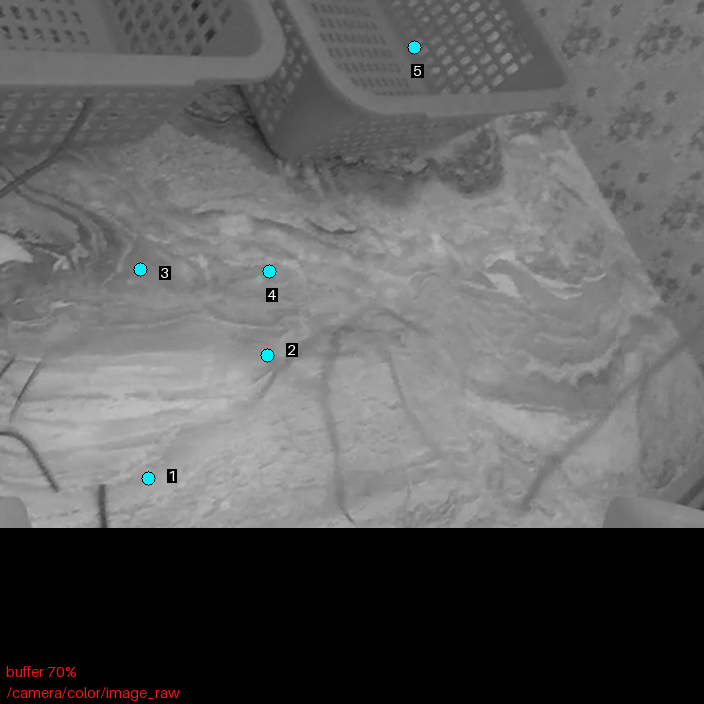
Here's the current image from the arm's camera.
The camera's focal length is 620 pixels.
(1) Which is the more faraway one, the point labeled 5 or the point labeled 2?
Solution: the point labeled 5
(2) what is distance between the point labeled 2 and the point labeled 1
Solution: 3.8 in
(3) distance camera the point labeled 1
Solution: 11.0 in
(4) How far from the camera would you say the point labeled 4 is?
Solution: 14.8 in
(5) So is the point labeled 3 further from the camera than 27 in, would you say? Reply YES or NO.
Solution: NO
